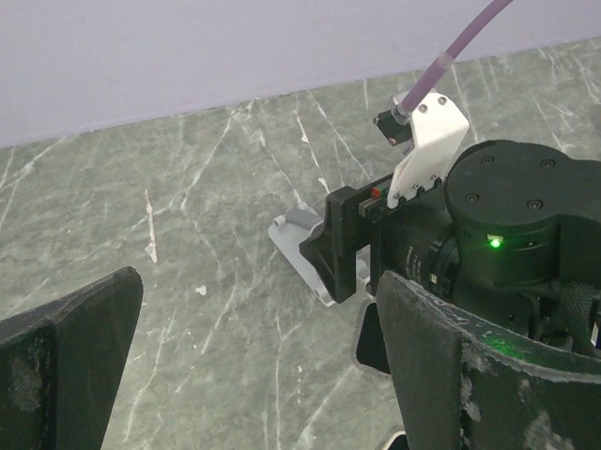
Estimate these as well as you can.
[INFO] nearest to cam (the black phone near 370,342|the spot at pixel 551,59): black phone near 370,342
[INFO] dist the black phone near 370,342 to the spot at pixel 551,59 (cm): 57.7
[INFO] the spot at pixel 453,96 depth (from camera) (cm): 62.5
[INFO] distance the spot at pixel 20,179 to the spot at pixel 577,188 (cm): 57.7
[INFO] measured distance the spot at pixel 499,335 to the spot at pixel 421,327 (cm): 2.0
